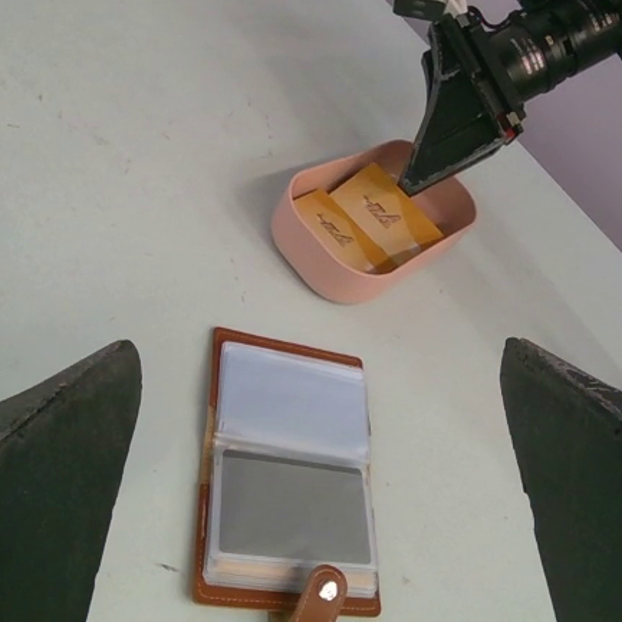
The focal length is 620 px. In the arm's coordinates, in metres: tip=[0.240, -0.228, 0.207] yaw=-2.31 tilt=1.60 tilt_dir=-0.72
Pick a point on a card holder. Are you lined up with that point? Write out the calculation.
Card holder: pixel (286, 513)
Where the gripper would land if lowered straight down: (130, 577)
Error right in the picture ≈ 0.071 m
Error up in the picture ≈ 0.038 m
Picture right, in the arm's axes = (cos(yaw), sin(yaw)) = (cos(-2.31), sin(-2.31)) = (-0.674, -0.739)
Picture up, in the arm's axes = (-sin(yaw), cos(yaw)) = (0.739, -0.674)
Move = error right × picture right + error up × picture up = 0.071 × (-0.674, -0.739) + 0.038 × (0.739, -0.674) = (-0.020, -0.078) m
Target = tip + move = (0.240, -0.228) + (-0.020, -0.078) = (0.220, -0.306) m
Distance to move = √((-0.020)² + (-0.078)²) = 0.081 m
Lined up (within 0.02 m)? 0.081 ≥ 0.02, so no
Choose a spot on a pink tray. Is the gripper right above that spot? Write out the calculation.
Pink tray: pixel (346, 285)
Where the gripper would land if lowered straight down: (130, 577)
Error right in the picture ≈ 0.105 m
Error up in the picture ≈ 0.201 m
Picture right, in the arm's axes = (cos(yaw), sin(yaw)) = (cos(-2.31), sin(-2.31)) = (-0.674, -0.739)
Picture up, in the arm's axes = (-sin(yaw), cos(yaw)) = (0.739, -0.674)
Move = error right × picture right + error up × picture up = 0.105 × (-0.674, -0.739) + 0.201 × (0.739, -0.674) = (0.078, -0.213) m
Target = tip + move = (0.240, -0.228) + (0.078, -0.213) = (0.318, -0.441) m
Distance to move = √(0.078² + (-0.213)²) = 0.227 m
Lined up (within 0.02 m)? 0.227 ≥ 0.02, so no
